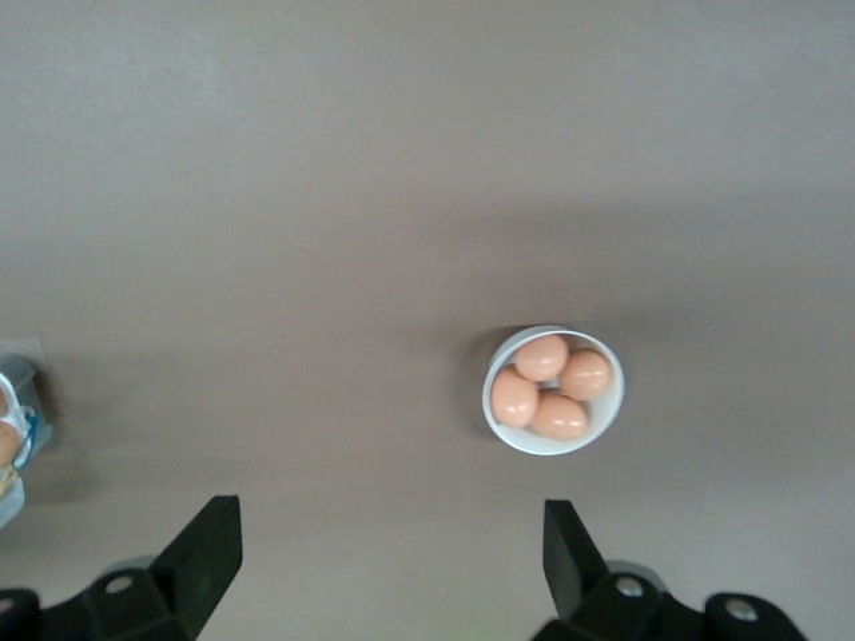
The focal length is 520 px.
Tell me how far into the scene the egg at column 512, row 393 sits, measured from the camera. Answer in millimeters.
approx. 437 millimeters
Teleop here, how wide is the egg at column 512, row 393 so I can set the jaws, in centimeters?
approx. 3.9 centimeters
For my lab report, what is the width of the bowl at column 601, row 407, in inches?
approx. 4.7 inches
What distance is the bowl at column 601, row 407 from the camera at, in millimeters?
approx. 459 millimeters
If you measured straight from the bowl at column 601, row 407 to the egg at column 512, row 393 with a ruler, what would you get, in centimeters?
approx. 8.8 centimeters
